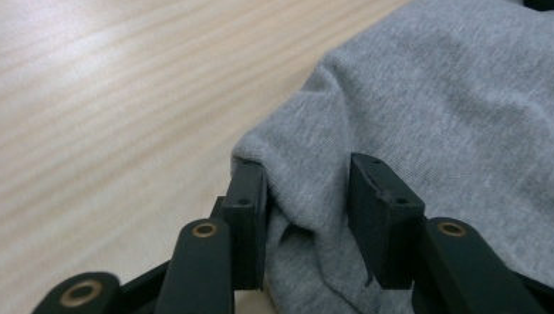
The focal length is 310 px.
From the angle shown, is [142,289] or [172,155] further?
[172,155]

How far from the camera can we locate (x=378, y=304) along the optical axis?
8.2 centimetres

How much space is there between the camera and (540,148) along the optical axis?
9.7 cm

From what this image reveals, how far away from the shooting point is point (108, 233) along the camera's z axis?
106 millimetres

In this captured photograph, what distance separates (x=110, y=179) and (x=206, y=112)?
0.04 metres

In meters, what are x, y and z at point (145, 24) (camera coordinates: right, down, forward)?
(-0.065, -0.066, 0.155)

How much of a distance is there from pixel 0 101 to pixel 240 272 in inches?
5.04

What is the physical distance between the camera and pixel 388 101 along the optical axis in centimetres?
10.6

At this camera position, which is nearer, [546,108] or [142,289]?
[142,289]

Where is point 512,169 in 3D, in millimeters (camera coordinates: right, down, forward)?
(77, 4, 98)

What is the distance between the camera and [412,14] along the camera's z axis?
0.15m

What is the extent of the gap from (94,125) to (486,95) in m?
0.15

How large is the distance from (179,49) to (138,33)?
0.02 metres

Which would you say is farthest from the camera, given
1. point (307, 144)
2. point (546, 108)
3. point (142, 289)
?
point (546, 108)

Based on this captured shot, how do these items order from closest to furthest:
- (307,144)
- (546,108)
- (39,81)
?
(307,144)
(546,108)
(39,81)

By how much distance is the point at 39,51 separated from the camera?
14.2 centimetres

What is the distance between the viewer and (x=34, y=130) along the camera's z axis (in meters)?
0.12

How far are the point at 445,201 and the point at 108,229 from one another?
113mm

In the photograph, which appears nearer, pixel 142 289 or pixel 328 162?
pixel 142 289

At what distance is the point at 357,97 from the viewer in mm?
106

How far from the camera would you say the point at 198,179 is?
118 millimetres

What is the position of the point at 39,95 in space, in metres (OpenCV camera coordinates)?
(-0.100, -0.026, 0.131)

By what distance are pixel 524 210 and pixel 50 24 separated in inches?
8.33
